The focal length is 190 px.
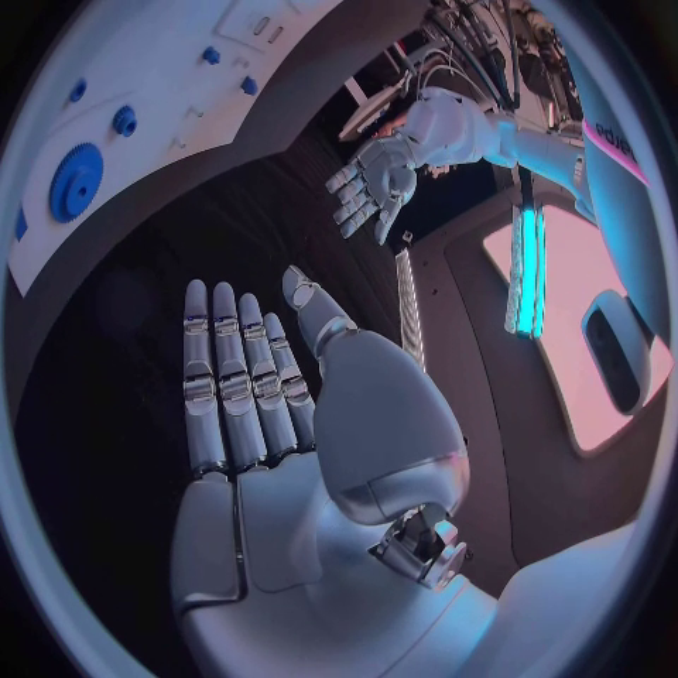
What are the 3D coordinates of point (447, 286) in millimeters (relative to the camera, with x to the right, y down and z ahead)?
(1269, -480, 1888)

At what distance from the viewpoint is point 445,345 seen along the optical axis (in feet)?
5.11

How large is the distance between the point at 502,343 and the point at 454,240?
151.2 cm

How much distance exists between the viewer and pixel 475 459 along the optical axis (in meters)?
0.94

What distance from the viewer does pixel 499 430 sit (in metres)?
0.92

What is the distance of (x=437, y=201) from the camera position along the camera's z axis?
230.7cm

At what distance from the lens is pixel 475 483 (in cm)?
86.2

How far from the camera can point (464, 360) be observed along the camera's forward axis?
135.5cm

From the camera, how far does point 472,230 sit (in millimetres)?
1978

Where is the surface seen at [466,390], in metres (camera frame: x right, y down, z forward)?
(1.009, 0.314, 1.221)

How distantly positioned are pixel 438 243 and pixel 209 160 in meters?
2.83

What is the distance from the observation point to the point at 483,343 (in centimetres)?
129.0

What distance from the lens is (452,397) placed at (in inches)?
50.28

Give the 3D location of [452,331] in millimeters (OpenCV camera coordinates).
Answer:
(1101, -59, 1567)
